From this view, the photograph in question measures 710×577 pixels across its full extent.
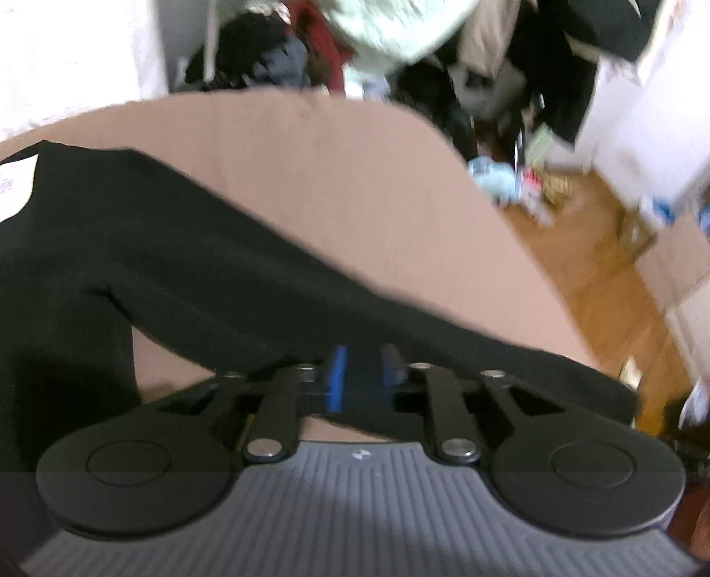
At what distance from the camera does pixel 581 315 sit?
1.35 metres

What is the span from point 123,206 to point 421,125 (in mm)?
406

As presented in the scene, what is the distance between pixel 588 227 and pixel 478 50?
1.69 m

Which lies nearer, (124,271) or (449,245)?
(124,271)

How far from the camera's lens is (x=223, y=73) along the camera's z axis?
2.059 ft

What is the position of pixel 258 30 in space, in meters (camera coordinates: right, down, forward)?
(-0.235, -0.599, 0.582)

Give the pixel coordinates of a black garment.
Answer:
[187, 266]

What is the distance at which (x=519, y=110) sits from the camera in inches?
45.19

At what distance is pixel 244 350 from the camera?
0.636 feet

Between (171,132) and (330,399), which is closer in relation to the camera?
(330,399)

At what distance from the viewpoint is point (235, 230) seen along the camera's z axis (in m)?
0.24

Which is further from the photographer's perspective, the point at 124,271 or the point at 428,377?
the point at 124,271

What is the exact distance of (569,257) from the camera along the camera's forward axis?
61.00 inches

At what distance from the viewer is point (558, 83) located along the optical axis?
84.0 centimetres

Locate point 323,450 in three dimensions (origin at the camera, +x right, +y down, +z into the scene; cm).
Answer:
(-0.7, 3.4, 6.2)

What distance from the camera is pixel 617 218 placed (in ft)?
6.49

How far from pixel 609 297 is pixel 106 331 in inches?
81.48

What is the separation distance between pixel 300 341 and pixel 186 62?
808 millimetres
